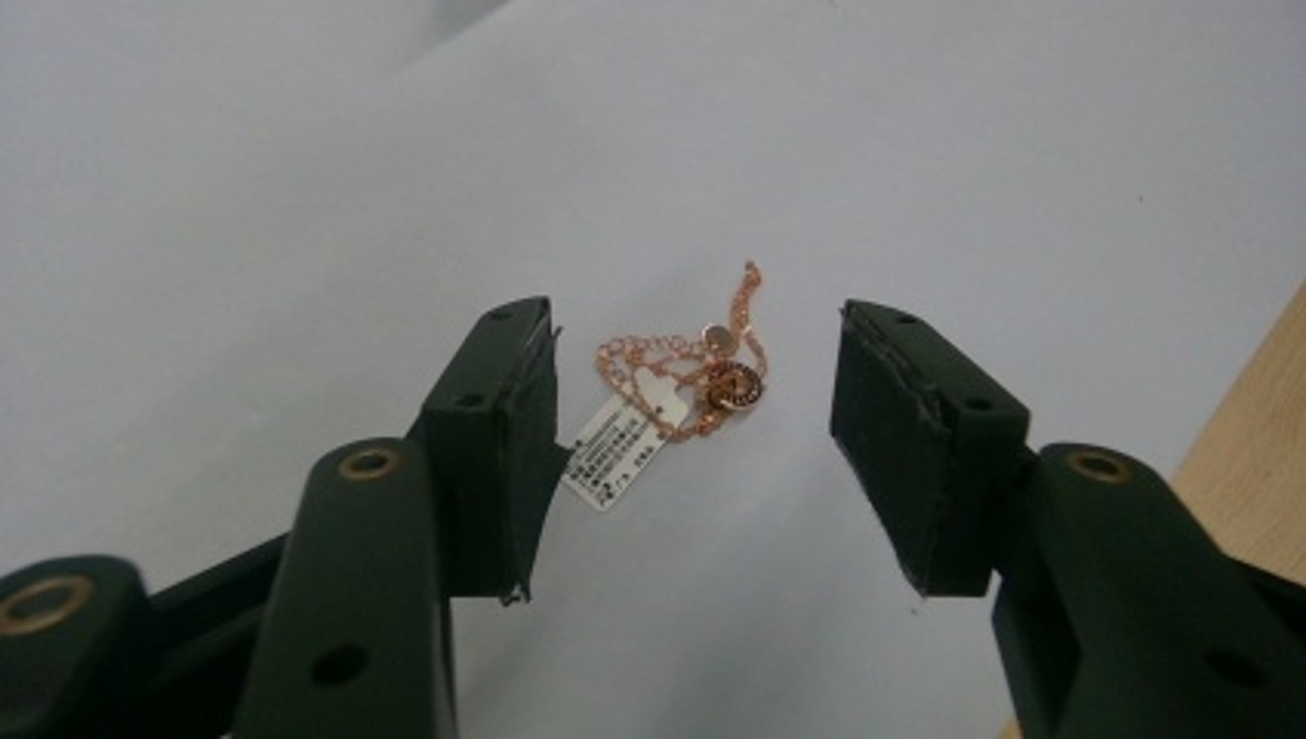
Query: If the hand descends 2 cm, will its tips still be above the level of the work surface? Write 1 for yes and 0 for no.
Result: 1.
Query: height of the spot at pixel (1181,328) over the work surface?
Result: Approximately 0.0 cm.
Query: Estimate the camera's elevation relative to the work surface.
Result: Approximately 14.4 cm.
